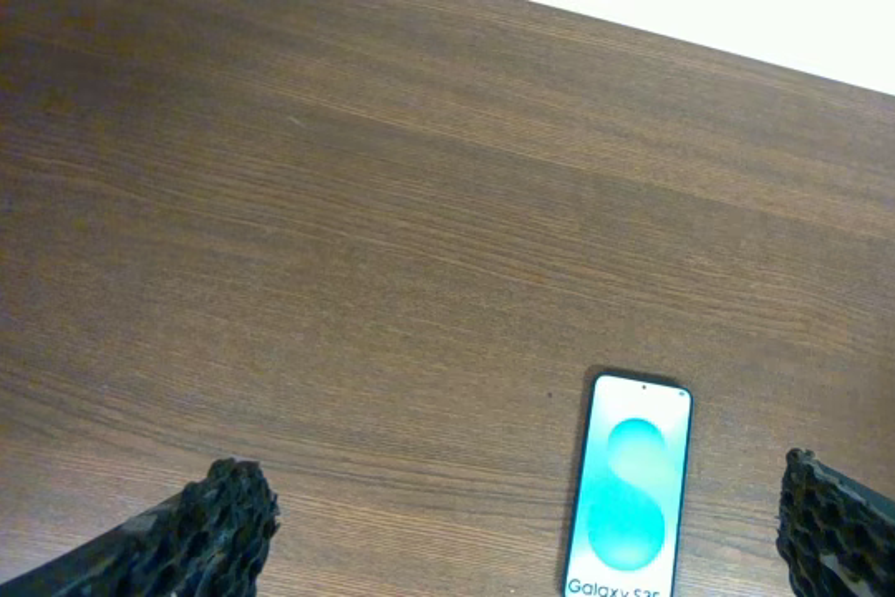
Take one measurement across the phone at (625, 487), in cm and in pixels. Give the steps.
Actual span ≈ 7.3 cm
Edges: (581, 483), (681, 493)
Span in the image = √((681 - 581)² + (493 - 483)²) = 100 px
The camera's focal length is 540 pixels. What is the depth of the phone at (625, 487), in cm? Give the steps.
Depth = focal length × actual span / span in the image = 540 × 7.3 / 100 = 39.4 cm
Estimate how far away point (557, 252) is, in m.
0.420
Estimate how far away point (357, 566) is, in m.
0.353
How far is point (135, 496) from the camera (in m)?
0.346
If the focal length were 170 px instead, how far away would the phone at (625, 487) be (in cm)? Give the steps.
Depth = focal length × actual span / span in the image = 170 × 7.3 / 100 = 12.4 cm
